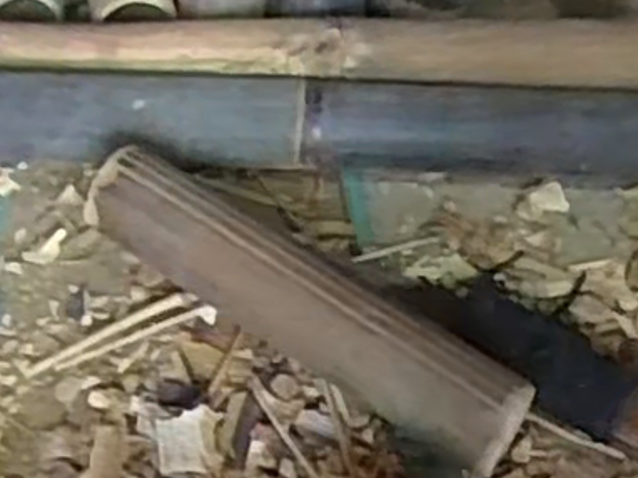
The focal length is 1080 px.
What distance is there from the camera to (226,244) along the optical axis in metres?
0.573

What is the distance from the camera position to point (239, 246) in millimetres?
571

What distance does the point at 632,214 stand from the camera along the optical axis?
67.1 cm

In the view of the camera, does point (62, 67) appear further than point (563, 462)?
Yes

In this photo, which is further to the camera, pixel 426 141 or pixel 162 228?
pixel 426 141

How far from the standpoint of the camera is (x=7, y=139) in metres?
0.644

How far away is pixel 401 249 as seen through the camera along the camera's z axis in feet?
2.136

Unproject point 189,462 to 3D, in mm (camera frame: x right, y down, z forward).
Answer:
(-66, 113, 552)

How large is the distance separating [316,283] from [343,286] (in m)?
0.014

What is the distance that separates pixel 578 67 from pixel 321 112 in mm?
159

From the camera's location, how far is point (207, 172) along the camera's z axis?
67.2cm

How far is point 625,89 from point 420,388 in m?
0.248

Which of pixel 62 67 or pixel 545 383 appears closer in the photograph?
pixel 545 383

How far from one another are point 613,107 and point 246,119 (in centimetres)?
22.2

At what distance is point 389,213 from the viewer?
670 mm

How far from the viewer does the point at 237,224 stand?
0.579 meters

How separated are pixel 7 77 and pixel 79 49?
48 mm

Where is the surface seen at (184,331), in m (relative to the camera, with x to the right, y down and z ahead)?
(-0.076, 0.052, 0.608)

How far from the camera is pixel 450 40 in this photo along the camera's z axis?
2.155ft

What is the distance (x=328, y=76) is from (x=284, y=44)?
33 millimetres

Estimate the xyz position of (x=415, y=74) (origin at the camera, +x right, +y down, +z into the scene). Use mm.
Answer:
(59, -101, 665)
